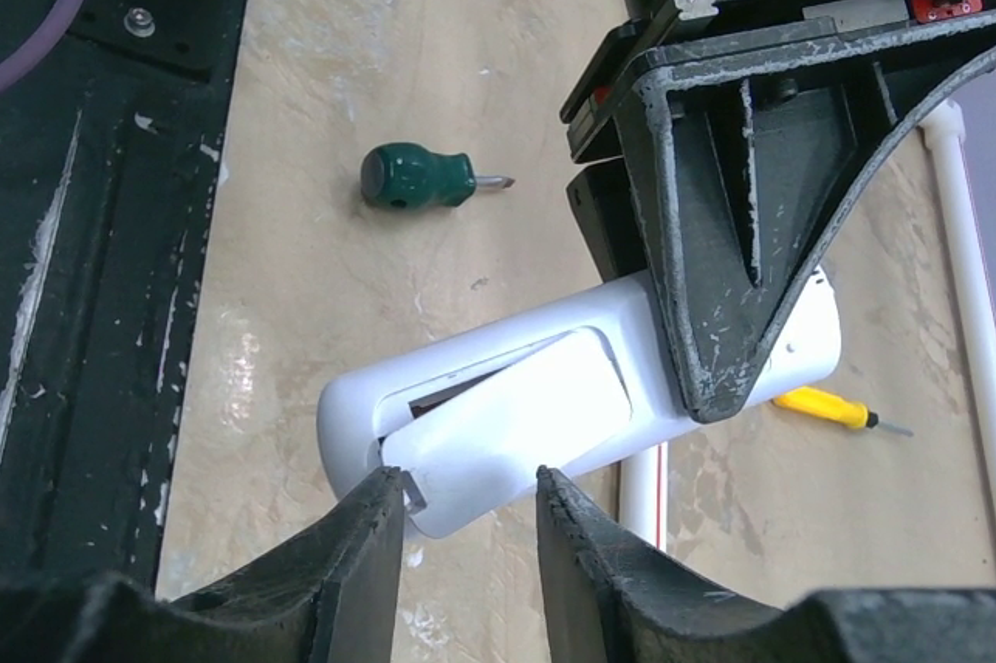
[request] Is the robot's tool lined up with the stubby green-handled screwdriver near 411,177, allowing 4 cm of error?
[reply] Nope
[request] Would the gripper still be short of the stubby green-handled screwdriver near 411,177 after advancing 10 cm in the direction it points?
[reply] Yep
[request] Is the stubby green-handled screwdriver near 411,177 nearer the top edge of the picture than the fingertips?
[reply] Yep
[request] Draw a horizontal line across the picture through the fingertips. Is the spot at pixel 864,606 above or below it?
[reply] Below
